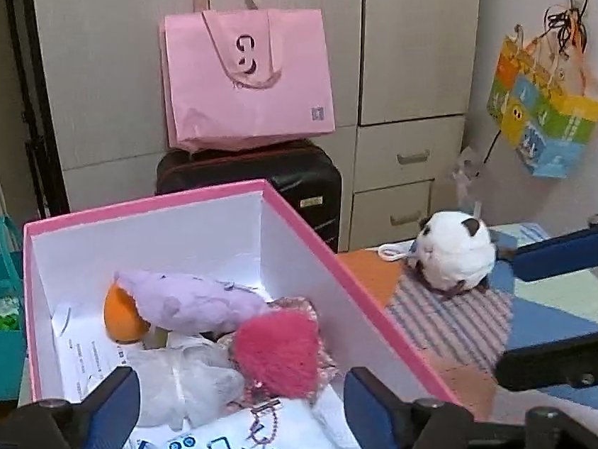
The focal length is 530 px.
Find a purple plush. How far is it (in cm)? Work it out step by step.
Position in the image: (195, 303)
Opposite edges: (131, 299), (265, 312)
Span in the image = sqrt((265 - 131)^2 + (312 - 299)^2) = 135 px
True span: about 9.4 cm
Depth = focal length * true span / span in the image = 530 * 9.4 / 135 = 36.9 cm
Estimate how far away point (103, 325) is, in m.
0.453
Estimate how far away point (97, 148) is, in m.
1.084
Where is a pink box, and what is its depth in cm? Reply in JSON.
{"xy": [320, 272], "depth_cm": 37.5}
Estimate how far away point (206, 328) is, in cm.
36.0
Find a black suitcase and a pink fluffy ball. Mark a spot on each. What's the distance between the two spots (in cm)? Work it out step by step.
Black suitcase: at (302, 179), depth: about 100.8 cm
Pink fluffy ball: at (277, 352), depth: about 34.5 cm
Gap in the image plane: about 23.4 cm
Depth gap = 100.8 - 34.5 = 66.3 cm
Distance = sqrt(gap in the image plane^2 + depth gap^2) = sqrt(23.4^2 + 66.3^2) = 70.3 cm
